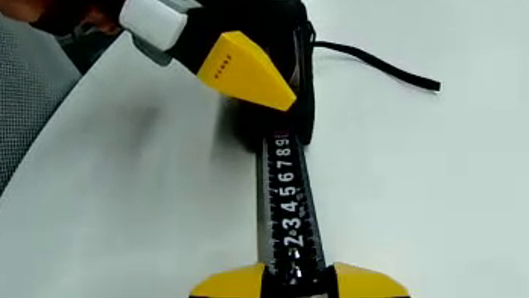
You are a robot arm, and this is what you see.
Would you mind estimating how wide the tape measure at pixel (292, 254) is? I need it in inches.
Around 1.0 in
